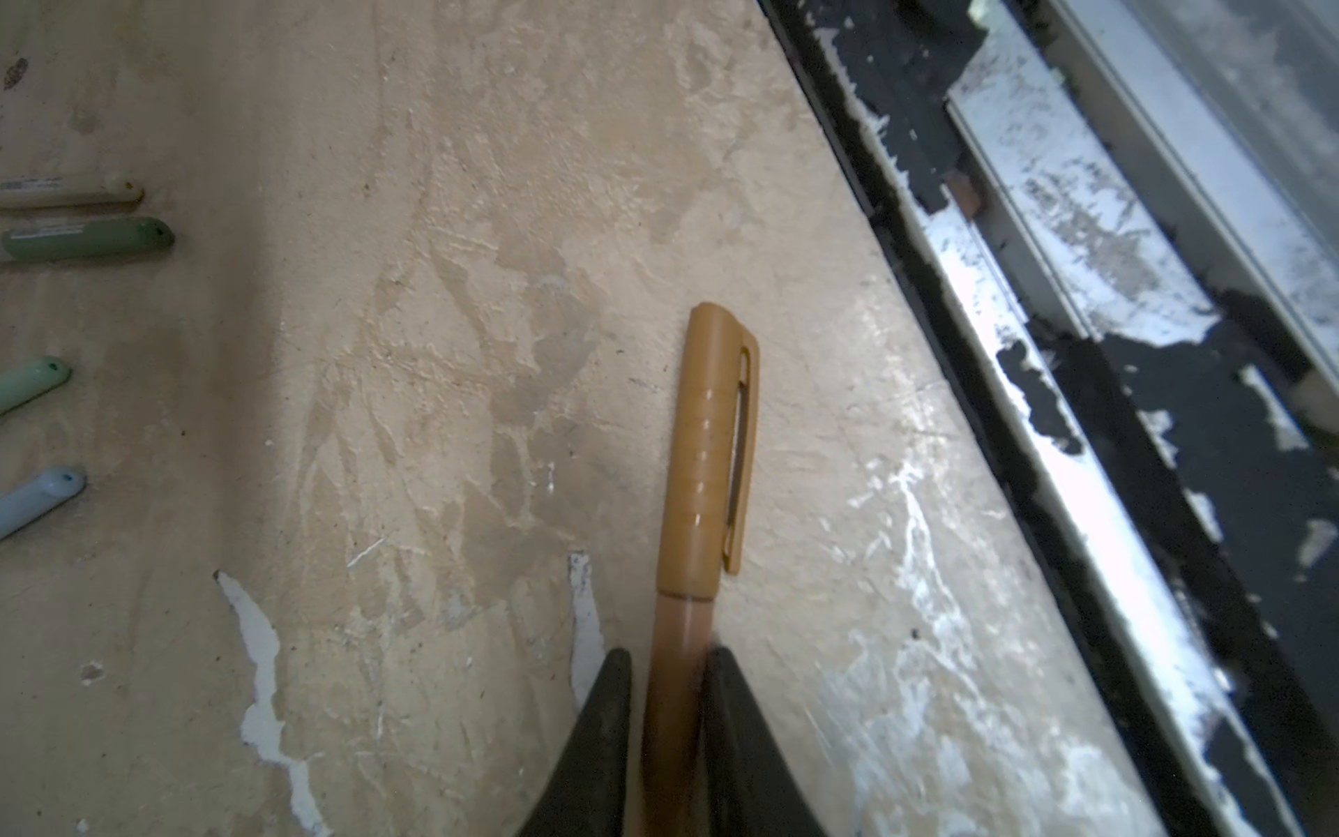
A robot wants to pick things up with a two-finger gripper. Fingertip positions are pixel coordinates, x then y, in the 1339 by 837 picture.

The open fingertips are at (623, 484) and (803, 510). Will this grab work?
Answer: Yes

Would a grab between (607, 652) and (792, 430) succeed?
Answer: No

